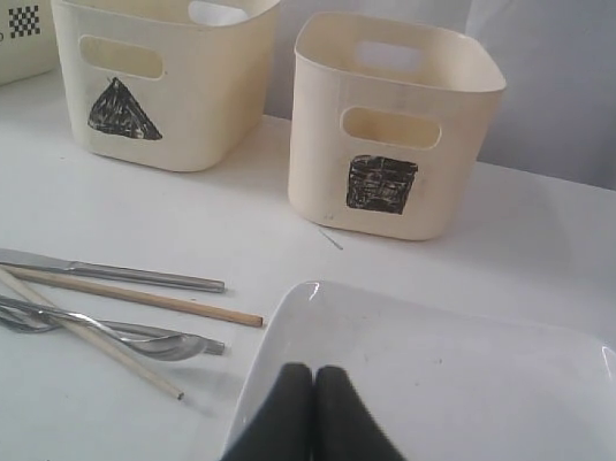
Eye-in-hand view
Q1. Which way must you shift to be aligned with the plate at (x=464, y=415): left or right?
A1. Right, as far as I can tell.

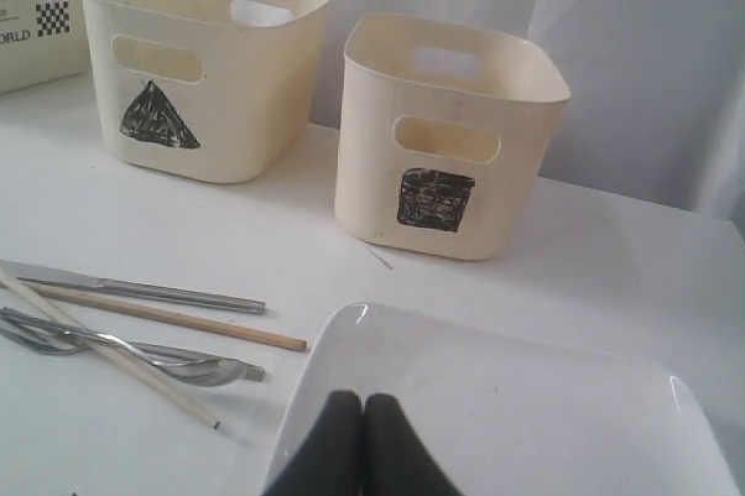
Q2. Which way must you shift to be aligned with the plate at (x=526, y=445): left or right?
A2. Right, as far as I can tell.

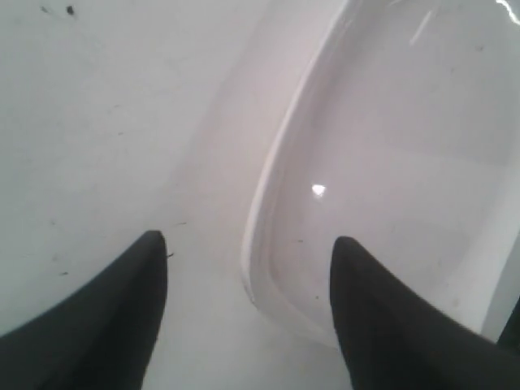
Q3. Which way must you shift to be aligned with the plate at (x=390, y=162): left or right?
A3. Right, as far as I can tell.

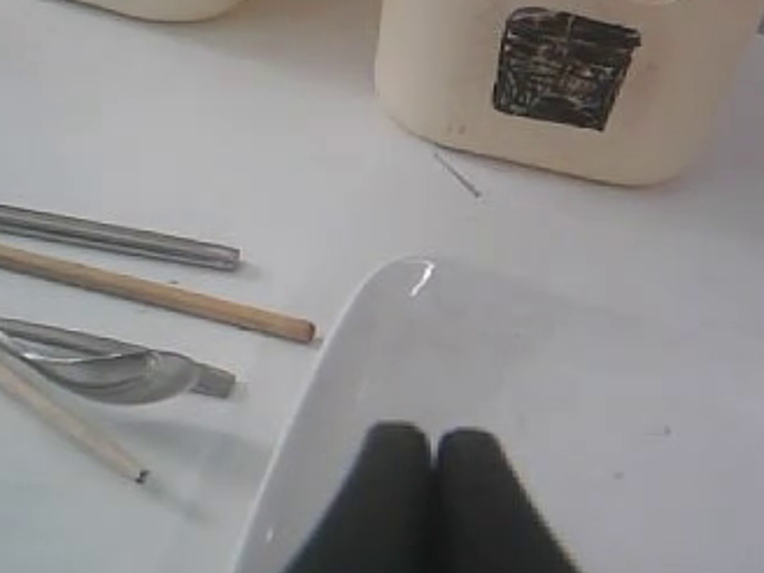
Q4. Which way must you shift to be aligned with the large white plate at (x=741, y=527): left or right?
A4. Right, as far as I can tell.

